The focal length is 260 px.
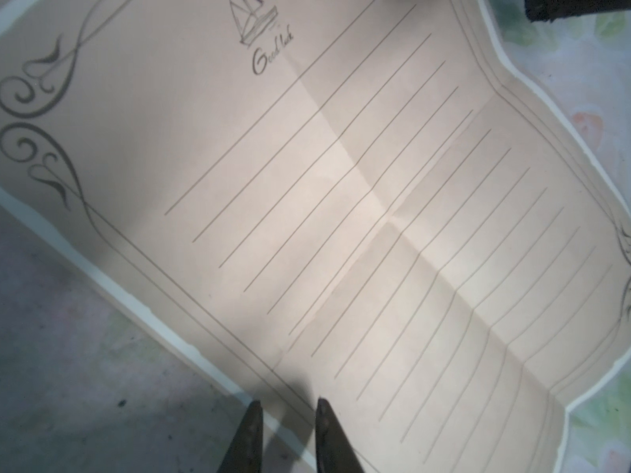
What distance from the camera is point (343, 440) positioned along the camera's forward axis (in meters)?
0.070

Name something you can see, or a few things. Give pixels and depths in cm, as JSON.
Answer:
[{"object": "paper", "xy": [369, 205], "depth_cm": 11.8}]

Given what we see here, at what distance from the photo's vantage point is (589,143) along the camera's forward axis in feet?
0.558

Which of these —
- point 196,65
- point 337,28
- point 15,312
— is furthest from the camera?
point 337,28

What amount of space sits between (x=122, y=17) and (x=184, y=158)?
50mm

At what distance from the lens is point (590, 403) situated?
14.3 centimetres

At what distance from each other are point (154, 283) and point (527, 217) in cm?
17.2

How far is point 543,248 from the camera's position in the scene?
0.476 ft

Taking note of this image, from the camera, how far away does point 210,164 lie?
0.318ft

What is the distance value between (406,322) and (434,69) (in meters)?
0.111

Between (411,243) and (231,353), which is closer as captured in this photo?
(231,353)

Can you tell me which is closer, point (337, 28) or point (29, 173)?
point (29, 173)

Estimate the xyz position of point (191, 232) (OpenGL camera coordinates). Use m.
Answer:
(-0.045, 0.001, -0.092)

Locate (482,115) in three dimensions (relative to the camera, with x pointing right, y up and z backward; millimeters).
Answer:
(81, 55, -146)

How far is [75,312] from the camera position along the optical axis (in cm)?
7.9

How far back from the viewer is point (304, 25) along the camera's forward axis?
11.6 cm

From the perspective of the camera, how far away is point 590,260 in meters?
0.154

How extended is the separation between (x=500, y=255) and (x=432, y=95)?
7.7 cm
